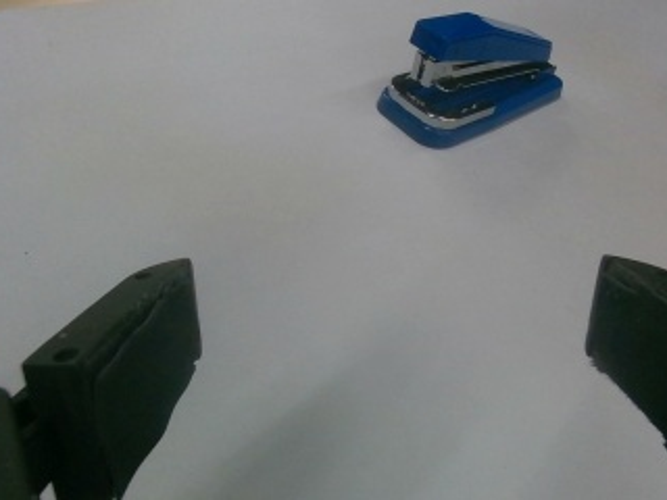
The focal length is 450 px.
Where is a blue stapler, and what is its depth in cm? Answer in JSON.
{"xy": [482, 78], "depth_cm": 26.6}
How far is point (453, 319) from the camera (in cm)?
18.0
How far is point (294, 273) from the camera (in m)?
0.19
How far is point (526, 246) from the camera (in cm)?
21.3
